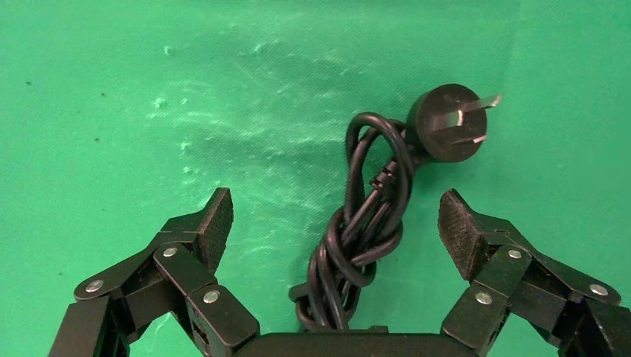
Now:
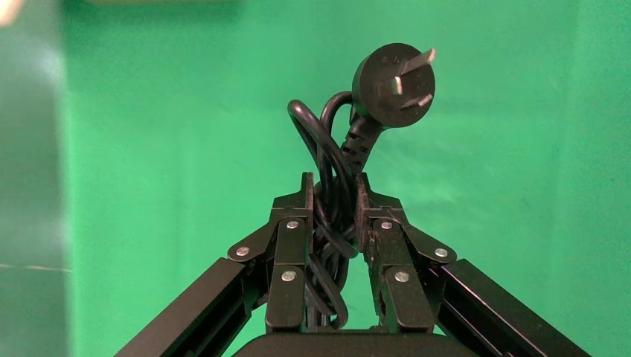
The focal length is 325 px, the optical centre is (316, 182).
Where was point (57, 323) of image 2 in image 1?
out of view
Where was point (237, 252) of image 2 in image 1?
on the gripper
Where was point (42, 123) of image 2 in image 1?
out of view
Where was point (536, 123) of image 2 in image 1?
[472, 45]
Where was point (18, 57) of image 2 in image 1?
out of view
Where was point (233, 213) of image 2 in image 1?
[38, 176]
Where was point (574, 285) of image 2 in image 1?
hidden
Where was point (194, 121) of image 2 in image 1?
out of view
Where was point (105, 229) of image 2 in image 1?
out of view
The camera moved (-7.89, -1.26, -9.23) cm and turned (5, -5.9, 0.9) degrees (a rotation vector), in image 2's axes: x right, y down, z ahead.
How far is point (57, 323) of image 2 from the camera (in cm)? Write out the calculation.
In image 1: out of view, so can't triangulate
Depth by eye ≈ 38.8 cm
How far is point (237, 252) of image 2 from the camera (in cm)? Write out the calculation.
In image 1: it moves with the camera, so can't triangulate
Depth by eye ≈ 11.1 cm
